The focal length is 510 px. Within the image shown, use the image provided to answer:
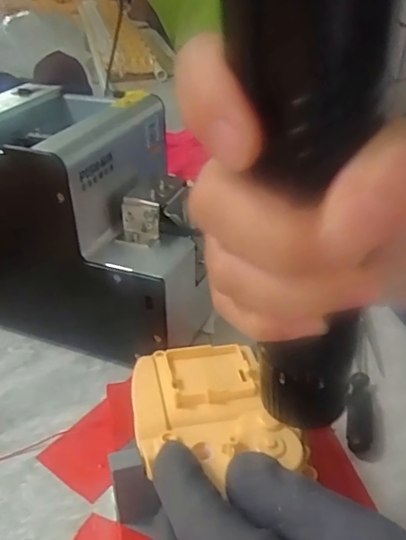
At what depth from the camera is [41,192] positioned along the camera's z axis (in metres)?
0.372

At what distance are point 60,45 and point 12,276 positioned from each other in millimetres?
1064

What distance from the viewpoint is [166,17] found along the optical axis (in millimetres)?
1165

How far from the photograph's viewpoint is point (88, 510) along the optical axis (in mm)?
254

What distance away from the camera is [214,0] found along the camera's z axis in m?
1.207

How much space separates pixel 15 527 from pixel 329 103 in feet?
0.789

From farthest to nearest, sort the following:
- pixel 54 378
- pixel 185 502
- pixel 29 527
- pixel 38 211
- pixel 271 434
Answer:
pixel 38 211 > pixel 54 378 > pixel 29 527 > pixel 271 434 > pixel 185 502

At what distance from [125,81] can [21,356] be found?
2.532 ft

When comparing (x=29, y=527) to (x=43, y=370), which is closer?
(x=29, y=527)

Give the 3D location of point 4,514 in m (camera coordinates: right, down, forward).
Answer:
(-0.104, 0.128, 0.251)

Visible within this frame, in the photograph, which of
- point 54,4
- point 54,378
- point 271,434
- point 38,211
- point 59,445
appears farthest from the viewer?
point 54,4

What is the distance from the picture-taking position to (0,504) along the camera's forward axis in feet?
0.838

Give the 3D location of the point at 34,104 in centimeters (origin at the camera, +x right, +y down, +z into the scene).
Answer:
(-12.1, -11.7, 36.7)

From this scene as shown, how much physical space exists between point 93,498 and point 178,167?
1.445 ft

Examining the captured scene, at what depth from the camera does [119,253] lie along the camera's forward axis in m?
0.312

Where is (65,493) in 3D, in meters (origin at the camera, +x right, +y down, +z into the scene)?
(-0.074, 0.120, 0.263)

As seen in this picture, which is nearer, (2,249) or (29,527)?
(29,527)

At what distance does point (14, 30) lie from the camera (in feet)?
3.806

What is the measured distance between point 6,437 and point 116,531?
9.5cm

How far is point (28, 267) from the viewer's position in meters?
0.398

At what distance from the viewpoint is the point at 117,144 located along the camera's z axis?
1.065 feet

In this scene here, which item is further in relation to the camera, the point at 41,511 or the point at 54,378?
the point at 54,378

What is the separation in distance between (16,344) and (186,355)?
0.531 feet
